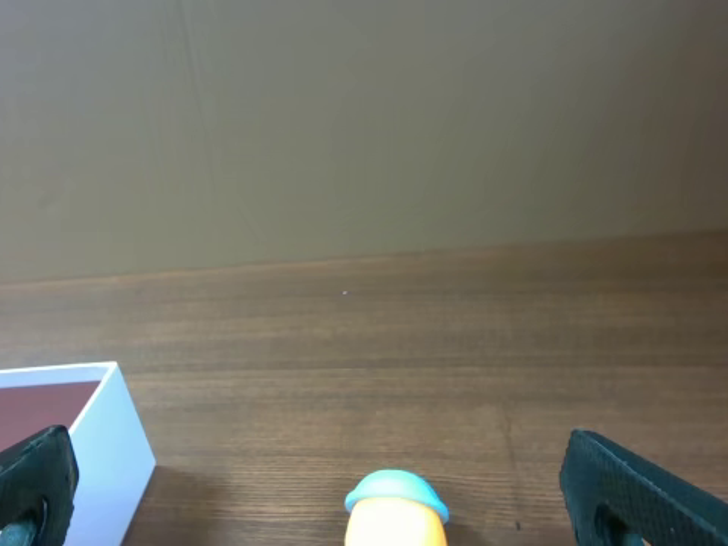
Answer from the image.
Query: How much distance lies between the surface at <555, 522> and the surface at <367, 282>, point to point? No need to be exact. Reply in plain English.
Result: About 33 cm, straight-line.
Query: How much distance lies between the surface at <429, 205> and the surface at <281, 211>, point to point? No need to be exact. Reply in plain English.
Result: About 18 cm, straight-line.
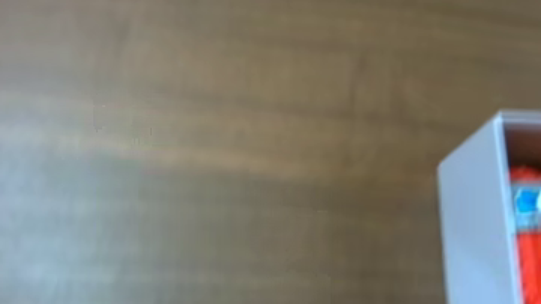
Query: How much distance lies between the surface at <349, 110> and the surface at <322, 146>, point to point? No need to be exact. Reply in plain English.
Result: About 3 cm, straight-line.
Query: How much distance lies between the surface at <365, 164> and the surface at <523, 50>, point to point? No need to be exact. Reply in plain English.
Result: About 17 cm, straight-line.
